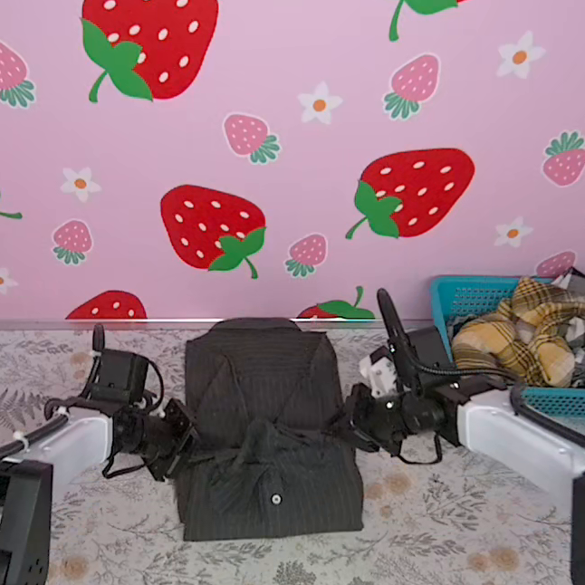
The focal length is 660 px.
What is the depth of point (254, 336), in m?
1.19
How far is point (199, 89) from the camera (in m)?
0.93
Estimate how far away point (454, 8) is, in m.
0.86
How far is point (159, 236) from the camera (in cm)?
112.6
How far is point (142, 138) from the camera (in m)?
0.99
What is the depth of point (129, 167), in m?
1.03
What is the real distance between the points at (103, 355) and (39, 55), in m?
0.43
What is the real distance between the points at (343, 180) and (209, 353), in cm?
36.8
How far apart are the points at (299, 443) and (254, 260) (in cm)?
38.8
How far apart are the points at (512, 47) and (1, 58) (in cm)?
69.4
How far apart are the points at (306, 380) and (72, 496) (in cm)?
42.7
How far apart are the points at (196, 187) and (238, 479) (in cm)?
47.3
